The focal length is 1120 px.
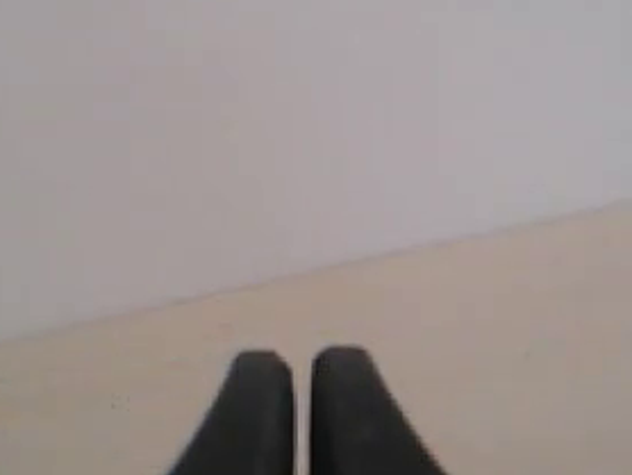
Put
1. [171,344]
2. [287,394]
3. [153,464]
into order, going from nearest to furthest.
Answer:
[287,394]
[153,464]
[171,344]

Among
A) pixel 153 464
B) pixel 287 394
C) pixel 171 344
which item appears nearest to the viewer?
pixel 287 394

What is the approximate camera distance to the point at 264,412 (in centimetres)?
10.0

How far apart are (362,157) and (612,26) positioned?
0.169m

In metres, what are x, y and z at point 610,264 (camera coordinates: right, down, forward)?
(0.165, 0.015, 0.633)

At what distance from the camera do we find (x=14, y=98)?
0.690m

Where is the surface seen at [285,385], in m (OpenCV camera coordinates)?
(-0.003, 0.014, 0.106)

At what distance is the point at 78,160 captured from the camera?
710 millimetres

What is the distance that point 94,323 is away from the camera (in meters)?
0.764

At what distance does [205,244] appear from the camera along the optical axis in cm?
73.3

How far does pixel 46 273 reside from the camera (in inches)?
29.74

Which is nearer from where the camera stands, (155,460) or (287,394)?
(287,394)

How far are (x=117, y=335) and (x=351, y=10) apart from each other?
0.263m

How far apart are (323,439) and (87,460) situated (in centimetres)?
53.2

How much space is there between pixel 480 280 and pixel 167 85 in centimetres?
22.2

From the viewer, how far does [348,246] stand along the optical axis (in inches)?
28.57

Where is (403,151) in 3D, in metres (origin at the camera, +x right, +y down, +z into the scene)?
(0.054, -0.053, 0.689)

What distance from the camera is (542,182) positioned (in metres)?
0.692

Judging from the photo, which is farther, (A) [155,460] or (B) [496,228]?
(B) [496,228]

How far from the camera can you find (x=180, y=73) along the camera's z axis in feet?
2.209

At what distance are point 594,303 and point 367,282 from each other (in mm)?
153

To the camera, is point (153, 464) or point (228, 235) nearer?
point (153, 464)

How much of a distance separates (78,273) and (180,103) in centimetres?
14.7
